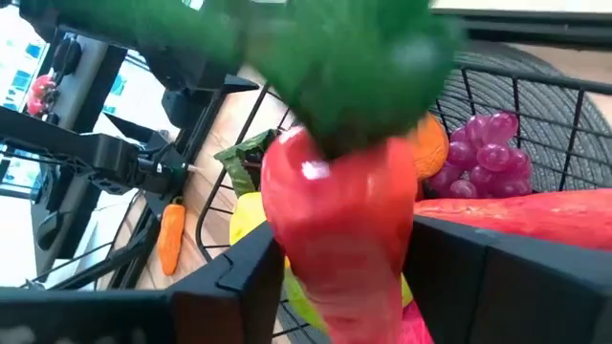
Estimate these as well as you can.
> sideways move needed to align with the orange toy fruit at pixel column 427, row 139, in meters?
The left-right offset of the orange toy fruit at pixel column 427, row 139 with respect to the end effector is 0.06 m to the right.
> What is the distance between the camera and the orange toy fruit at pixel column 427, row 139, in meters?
The camera sees the orange toy fruit at pixel column 427, row 139 at a depth of 0.19 m.
